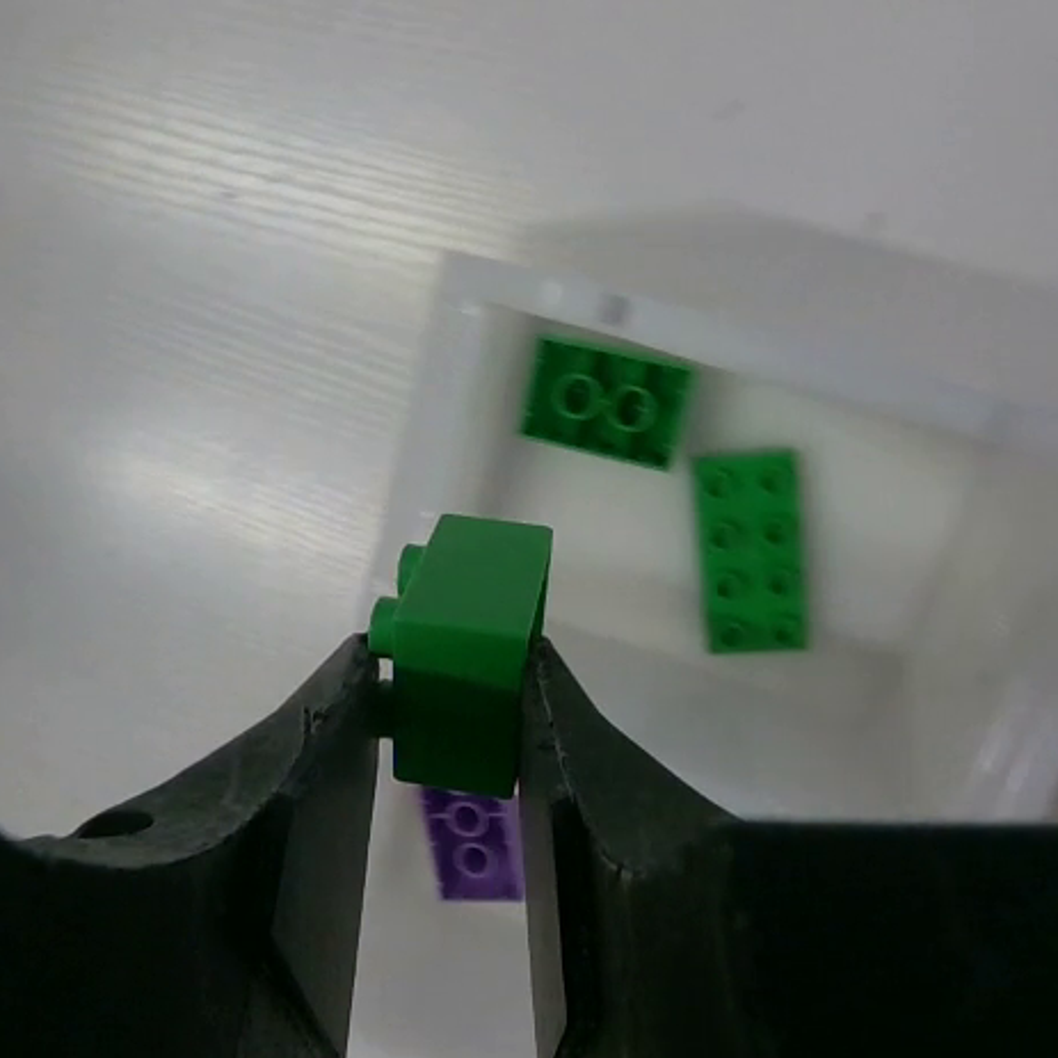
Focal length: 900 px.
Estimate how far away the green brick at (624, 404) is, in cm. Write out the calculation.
True size ≈ 4.5 cm
Endpoints: (532, 381), (681, 419)
Apparent size = sqrt((681 - 532)^2 + (419 - 381)^2) = 154 px
Distance from the camera = focal length * true size / apparent size = 900 * 4.5 / 154 = 26.3 cm
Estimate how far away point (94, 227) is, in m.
0.313
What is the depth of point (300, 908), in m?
0.082
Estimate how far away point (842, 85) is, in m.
0.252
